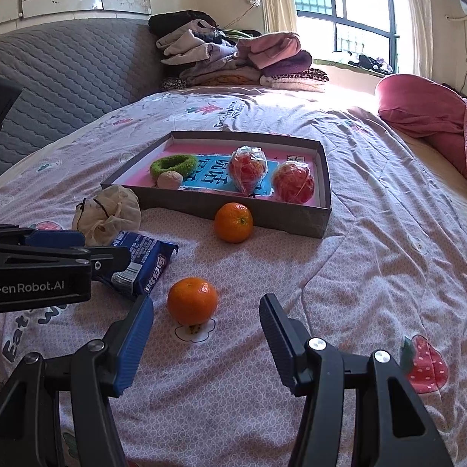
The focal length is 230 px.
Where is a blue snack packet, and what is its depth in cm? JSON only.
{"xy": [142, 264], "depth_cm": 19.1}
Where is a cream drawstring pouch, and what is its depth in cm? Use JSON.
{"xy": [108, 210], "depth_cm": 24.1}
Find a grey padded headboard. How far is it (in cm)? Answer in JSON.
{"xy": [40, 87], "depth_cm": 55.3}
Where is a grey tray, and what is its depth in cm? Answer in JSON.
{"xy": [285, 218], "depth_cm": 23.3}
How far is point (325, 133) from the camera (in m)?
0.457
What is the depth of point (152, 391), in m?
0.132
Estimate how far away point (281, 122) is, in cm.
51.4
